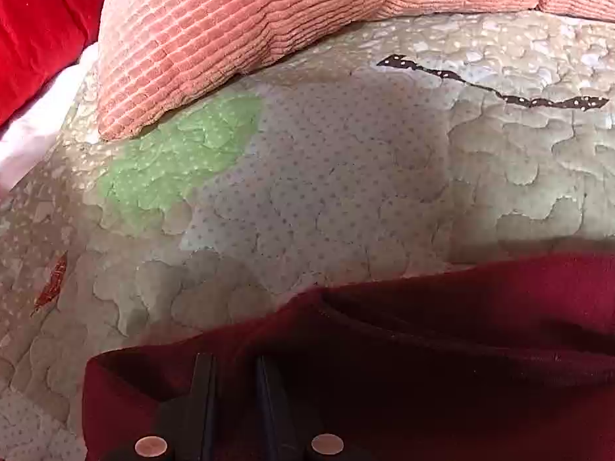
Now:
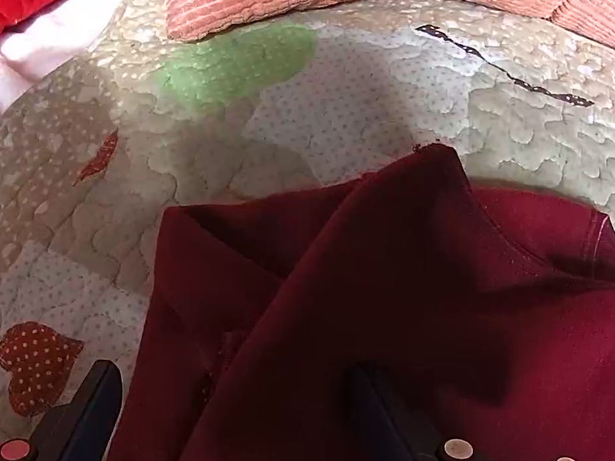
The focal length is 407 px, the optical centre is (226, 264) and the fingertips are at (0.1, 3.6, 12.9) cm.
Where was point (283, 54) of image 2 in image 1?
[224, 136]
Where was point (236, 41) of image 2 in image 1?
[176, 128]
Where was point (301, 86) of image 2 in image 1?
[243, 174]
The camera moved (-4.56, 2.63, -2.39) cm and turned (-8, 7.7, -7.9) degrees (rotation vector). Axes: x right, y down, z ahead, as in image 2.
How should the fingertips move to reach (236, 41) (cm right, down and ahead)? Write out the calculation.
Same point in image 1: (176, 128)
Lens distortion: large, but it has little effect on this depth
With the camera's turn undone = (176, 128) rotated by (8, -7.7, 7.9) degrees = (140, 47)
Disparity in x = 140 − 236 = -96 px
Pixels from centre = 140 − 226 = -86 px
Depth = (focal length × move right − pixels from centre × move ahead) ÷ disparity = (407 × (-4.56) − (-86) × (-2.39)) ÷ (-96) = (-1855.92 − 205.54) ÷ (-96) = -2061.46 ÷ (-96) = 21.5 cm
Right of the camera ≈ 0.6 cm
Down from the camera ≈ -13.2 cm
From the fingertips = (right, down, depth) − fingertips = (0.6, -13.2, 21.5) − (0.1, 3.6, 12.9) = (0.5, -16.8, 8.6) cm
Between the fingers? no
